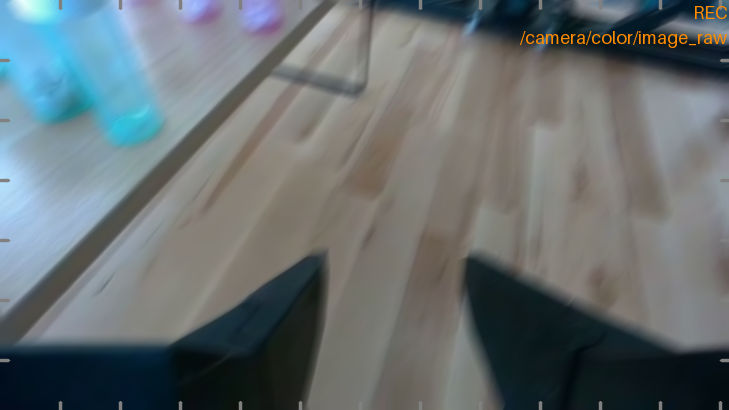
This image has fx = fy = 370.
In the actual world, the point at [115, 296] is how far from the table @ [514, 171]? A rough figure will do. 36 centimeters.
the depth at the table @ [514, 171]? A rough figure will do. 37 centimeters.
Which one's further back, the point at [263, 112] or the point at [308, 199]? The point at [263, 112].
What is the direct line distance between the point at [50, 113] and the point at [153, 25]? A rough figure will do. 9 centimeters.
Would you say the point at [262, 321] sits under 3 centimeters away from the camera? No.
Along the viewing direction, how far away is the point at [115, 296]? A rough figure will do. 27 centimeters.
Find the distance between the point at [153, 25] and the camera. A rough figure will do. 22 centimeters.
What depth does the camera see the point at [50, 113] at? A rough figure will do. 16 centimeters.
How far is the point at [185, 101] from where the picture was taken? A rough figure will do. 18 centimeters.
